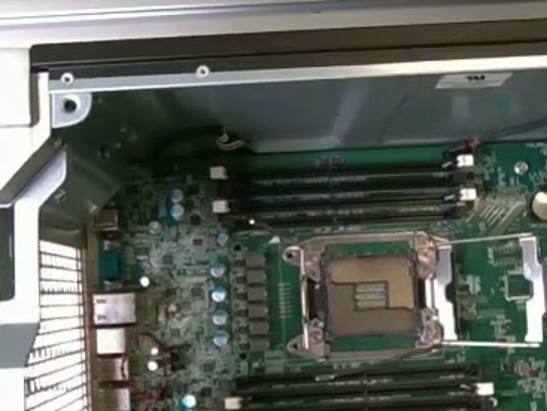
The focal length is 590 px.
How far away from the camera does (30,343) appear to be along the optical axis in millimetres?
214

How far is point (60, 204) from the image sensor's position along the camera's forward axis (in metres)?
0.258

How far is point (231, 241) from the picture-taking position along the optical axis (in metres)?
0.361

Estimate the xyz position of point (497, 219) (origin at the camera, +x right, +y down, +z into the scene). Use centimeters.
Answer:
(13.8, 0.9, 36.3)

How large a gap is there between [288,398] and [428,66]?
0.211m

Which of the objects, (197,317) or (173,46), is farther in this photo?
(197,317)

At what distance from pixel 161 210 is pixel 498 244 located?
8.22 inches

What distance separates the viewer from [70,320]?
11.71 inches

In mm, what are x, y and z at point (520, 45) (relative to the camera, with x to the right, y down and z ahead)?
(91, -59, 222)

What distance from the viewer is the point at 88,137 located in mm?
248

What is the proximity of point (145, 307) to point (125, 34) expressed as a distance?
0.183m

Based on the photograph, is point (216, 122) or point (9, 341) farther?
point (216, 122)

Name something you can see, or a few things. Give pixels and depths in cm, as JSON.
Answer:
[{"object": "motherboard", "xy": [394, 198], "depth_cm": 36.2}]

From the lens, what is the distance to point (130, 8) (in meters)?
0.406

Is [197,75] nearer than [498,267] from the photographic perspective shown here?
Yes

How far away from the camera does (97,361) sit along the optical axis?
325 mm

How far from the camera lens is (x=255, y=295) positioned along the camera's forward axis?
35.0 cm

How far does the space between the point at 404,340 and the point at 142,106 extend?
208 millimetres
